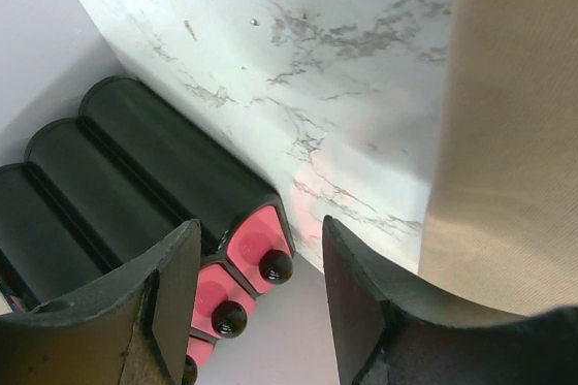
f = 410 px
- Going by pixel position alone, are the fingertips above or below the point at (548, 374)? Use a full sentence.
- The fingertips appear above the point at (548, 374) in the camera image.
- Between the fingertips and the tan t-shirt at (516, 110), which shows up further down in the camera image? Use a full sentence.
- The fingertips are further down in the camera image.
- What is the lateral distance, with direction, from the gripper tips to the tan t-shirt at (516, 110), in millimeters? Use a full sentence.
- Measured left/right from the fingertips, the tan t-shirt at (516, 110) sits 58 millimeters to the right.
